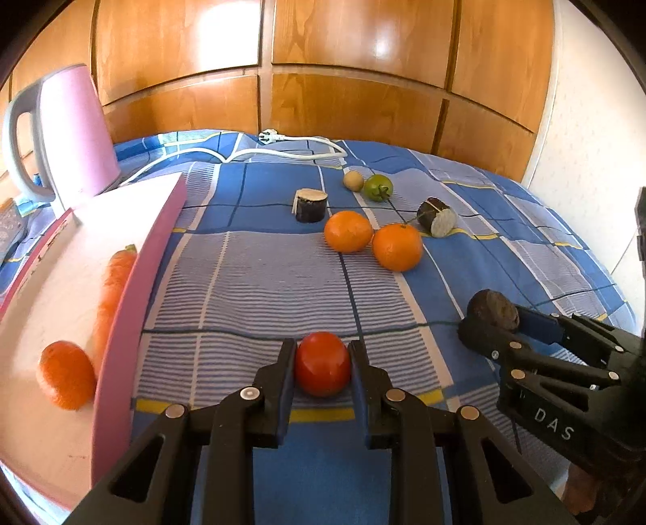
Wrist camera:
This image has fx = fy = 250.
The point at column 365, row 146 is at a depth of forty-one centimetres.
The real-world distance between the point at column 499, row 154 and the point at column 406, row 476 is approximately seventy-five centimetres.
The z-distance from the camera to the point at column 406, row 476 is four centimetres.
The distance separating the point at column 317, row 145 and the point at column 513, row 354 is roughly forty-one centimetres.
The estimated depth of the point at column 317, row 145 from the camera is thirty-eight centimetres.
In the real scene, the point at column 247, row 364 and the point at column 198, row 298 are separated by six centimetres, point to point.
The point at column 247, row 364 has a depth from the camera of twelve centimetres.
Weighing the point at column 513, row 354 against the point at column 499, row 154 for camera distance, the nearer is the point at column 513, row 354.
